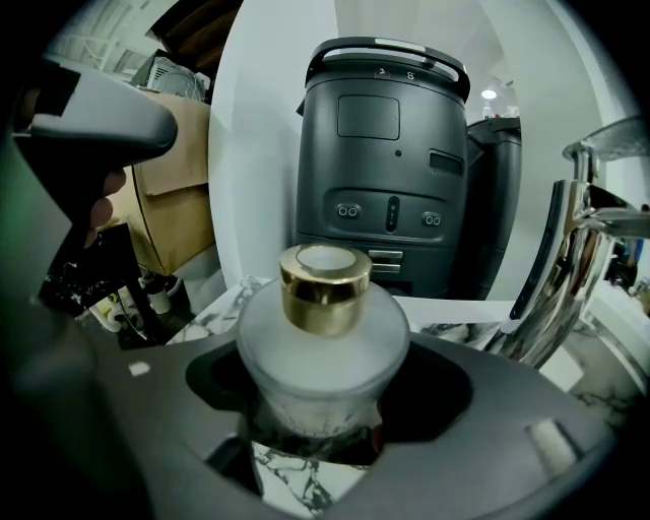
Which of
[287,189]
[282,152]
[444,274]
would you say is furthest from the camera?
[287,189]

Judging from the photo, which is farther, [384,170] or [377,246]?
[377,246]

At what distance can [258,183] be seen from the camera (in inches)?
17.97

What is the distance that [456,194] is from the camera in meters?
0.340

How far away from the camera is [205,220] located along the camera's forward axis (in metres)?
0.393

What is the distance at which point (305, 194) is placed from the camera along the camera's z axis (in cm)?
43.5

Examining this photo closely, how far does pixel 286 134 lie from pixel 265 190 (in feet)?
0.988

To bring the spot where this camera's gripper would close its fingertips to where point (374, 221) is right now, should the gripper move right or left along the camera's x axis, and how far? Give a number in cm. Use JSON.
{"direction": "right", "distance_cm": 13.6}

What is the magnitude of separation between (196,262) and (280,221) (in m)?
0.370

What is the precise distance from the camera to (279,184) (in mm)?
593

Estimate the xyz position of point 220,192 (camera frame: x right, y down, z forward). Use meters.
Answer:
(-0.281, -0.173, 0.353)

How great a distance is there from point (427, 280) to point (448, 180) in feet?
0.995

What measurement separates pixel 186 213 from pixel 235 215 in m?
0.140

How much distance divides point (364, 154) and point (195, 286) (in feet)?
2.833

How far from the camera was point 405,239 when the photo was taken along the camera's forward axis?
39.6cm

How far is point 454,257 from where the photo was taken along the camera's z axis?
1.383ft

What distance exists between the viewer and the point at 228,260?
0.428 m

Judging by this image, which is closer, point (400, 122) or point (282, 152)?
point (400, 122)

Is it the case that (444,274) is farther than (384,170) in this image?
Yes

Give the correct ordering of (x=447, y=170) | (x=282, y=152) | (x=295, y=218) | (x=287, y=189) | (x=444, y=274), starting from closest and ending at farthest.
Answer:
(x=447, y=170) < (x=444, y=274) < (x=282, y=152) < (x=287, y=189) < (x=295, y=218)

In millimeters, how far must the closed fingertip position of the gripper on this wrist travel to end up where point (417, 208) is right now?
404

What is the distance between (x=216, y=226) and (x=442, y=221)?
0.646 metres

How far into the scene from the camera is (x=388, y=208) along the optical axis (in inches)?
14.81

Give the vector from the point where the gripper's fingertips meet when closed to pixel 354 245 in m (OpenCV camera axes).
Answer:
(0.088, -0.084, 0.310)

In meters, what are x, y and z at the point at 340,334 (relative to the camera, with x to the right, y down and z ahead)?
(0.007, 0.038, 0.070)

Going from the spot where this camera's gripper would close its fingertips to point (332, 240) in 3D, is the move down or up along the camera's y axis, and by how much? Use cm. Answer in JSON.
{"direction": "up", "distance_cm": 9.9}

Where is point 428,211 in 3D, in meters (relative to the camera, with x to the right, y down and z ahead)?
(0.278, -0.121, 0.365)
